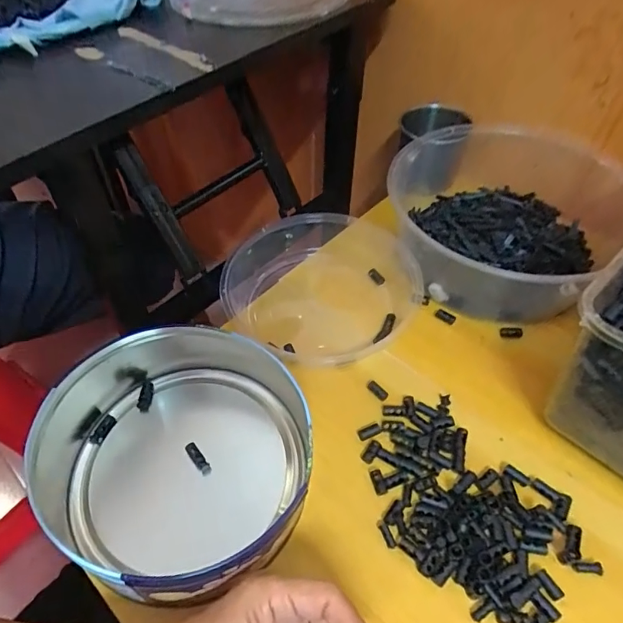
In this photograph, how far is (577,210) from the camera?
52.0 centimetres

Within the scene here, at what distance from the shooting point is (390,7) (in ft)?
1.803

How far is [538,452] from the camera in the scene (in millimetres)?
385

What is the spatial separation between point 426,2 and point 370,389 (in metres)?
0.455

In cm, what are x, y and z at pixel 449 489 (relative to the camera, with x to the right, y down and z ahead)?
(10.4, 13.6, 35.8)

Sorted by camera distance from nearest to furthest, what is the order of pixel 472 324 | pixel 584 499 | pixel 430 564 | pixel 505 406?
pixel 430 564 → pixel 584 499 → pixel 505 406 → pixel 472 324

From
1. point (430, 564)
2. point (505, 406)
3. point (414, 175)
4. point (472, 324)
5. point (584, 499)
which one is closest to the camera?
point (430, 564)

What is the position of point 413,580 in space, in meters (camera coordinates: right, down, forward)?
(0.070, 0.186, 0.321)

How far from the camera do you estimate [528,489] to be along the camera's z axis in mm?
359

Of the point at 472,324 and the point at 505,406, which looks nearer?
the point at 505,406

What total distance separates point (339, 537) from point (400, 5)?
566mm

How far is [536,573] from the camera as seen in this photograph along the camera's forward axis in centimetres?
32.4

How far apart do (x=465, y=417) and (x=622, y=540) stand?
130mm

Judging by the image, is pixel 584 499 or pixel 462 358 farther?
pixel 462 358

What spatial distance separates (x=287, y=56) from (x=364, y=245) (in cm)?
19.8

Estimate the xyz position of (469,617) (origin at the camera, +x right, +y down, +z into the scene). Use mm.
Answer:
(103, 202, 309)

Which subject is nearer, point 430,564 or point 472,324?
point 430,564

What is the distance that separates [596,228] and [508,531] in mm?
344

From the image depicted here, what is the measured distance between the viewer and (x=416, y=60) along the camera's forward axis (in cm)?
61.5

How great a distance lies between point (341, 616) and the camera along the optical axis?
25.1cm

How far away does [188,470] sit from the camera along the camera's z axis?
0.517m

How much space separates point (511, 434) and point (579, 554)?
9.4 cm

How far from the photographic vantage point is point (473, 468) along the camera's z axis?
1.208 feet
